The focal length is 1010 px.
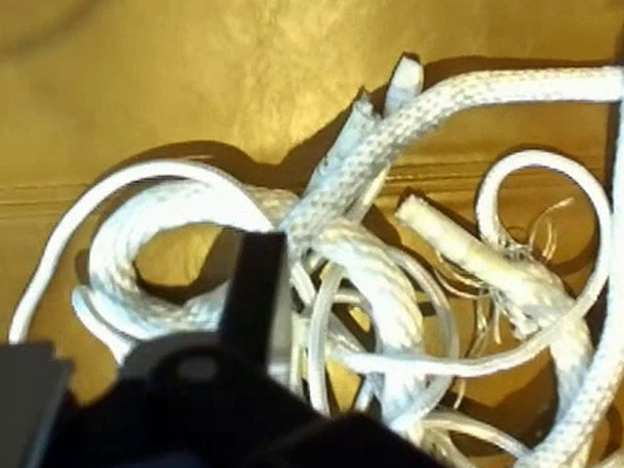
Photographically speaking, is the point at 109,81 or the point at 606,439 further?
the point at 606,439

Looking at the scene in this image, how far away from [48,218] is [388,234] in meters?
0.137

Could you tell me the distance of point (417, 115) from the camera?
1.274 feet

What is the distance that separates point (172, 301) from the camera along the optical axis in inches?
16.68

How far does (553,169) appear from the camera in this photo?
40.8cm

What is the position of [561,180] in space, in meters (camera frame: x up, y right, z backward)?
(0.022, 0.103, -0.410)

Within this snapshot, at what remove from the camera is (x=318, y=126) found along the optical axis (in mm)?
401

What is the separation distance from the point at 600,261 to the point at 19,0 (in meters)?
0.251

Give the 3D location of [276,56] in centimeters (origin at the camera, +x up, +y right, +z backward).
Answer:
(6.9, -1.4, -39.0)

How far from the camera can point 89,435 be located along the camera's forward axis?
0.112 m

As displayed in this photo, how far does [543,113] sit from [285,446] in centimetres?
32.6

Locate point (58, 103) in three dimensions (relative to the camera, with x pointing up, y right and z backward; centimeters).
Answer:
(5.1, -9.8, -39.5)

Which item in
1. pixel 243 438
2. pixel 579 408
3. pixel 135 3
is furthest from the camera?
pixel 579 408

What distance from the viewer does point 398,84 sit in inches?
15.40

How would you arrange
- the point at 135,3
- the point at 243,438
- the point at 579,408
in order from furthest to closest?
the point at 579,408 → the point at 135,3 → the point at 243,438

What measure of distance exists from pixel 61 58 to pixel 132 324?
109 millimetres

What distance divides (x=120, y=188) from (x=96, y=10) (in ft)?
0.234

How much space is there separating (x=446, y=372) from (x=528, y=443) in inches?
2.37

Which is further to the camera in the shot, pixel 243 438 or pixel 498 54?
pixel 498 54

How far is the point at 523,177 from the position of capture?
0.410 metres

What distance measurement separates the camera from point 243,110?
0.397 meters

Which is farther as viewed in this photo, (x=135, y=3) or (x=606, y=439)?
(x=606, y=439)

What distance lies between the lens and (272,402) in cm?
10.8
